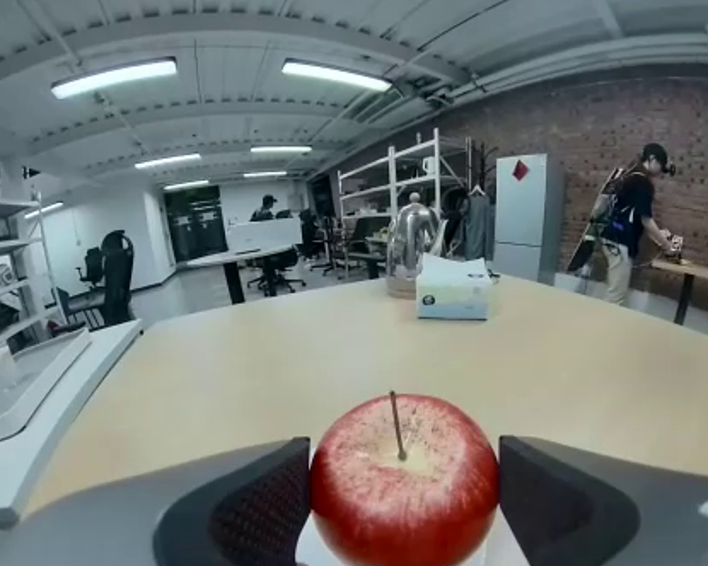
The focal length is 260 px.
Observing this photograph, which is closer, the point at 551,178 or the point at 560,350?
the point at 560,350

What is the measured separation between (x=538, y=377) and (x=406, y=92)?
388.5 cm

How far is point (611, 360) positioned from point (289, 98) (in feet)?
14.866

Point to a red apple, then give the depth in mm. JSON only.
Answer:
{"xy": [403, 486], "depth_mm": 61}

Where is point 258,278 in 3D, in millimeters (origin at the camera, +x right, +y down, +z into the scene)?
(-1571, -88, 4232)

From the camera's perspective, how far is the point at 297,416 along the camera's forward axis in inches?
9.53

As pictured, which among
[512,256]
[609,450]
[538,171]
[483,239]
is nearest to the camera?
[609,450]

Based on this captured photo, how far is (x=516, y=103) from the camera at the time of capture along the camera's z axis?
2.352 metres

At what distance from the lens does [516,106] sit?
236.2cm

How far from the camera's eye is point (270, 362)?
358 mm

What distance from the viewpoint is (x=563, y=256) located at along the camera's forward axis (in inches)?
87.09

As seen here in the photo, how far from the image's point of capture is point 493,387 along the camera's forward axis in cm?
24.1

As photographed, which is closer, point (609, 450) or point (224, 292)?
point (609, 450)

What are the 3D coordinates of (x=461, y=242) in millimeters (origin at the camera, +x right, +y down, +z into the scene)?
(1322, -529, 3030)

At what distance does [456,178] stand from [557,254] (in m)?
1.543

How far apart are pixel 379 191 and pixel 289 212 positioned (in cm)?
157.1

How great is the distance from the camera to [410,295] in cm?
57.9

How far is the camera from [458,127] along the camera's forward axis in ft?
10.402
